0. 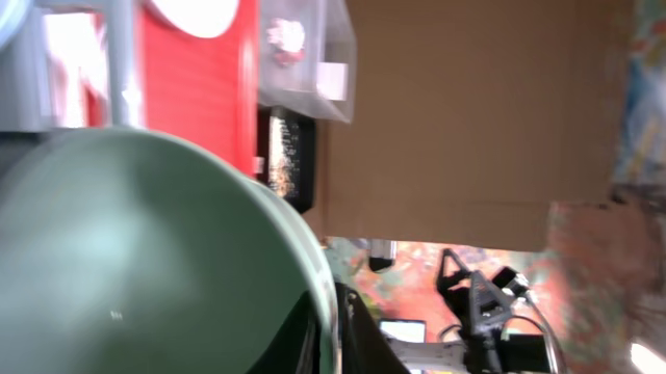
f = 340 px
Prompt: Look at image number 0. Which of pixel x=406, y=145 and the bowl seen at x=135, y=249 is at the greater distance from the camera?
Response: pixel x=406, y=145

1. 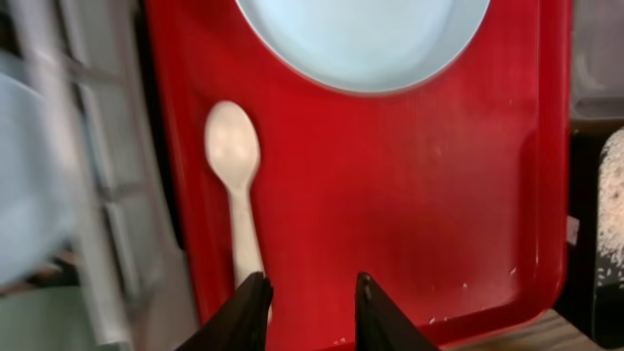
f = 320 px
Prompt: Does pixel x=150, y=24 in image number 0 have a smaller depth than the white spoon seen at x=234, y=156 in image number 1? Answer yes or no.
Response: no

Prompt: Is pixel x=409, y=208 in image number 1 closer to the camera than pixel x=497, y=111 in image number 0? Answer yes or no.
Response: yes

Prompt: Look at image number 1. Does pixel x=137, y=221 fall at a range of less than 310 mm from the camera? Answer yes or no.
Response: yes

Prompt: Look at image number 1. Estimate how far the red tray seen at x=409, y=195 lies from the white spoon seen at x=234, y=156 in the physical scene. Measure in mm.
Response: 135 mm

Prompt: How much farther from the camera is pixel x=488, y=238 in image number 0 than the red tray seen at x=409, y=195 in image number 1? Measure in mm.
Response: 704 mm

